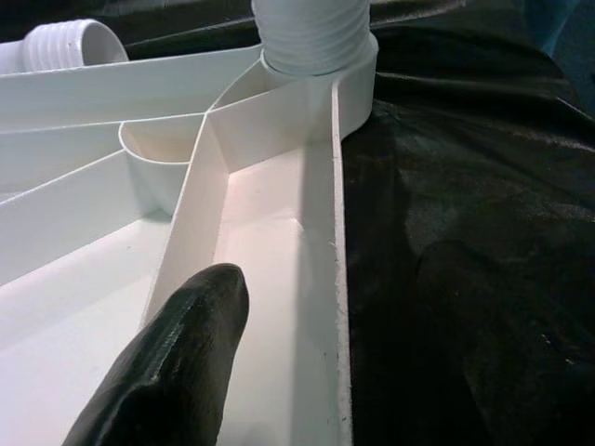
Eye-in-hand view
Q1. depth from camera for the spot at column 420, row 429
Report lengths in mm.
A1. 98 millimeters

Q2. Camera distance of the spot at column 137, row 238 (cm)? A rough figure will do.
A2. 18 centimeters

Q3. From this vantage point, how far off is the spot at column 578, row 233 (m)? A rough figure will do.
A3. 0.14 meters

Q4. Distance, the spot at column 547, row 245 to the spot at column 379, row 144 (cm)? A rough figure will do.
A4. 9 centimeters

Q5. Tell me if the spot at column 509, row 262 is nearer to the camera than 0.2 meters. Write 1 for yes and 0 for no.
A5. 1

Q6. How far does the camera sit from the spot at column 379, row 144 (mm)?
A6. 189 millimeters

